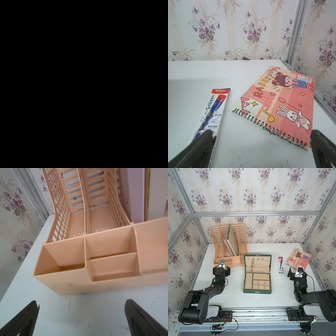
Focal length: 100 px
[request] How far does the pen box seen at <215, 111> sit from the gripper fingertips in m? A rough figure will do. Digits only.
[reply] 0.18
[request] what's the side-to-side gap from the fingers to the pink spiral notebook seen at <279, 103>
Report lengths in m. A rough figure will do. Digits only. Use signs: + is right.
[reply] +0.05
[request] Along the direction of approach, how far does the pink spiral notebook seen at <279, 103> lie ahead of the tips in m? A rough figure will do. Digits only.
[reply] 0.16
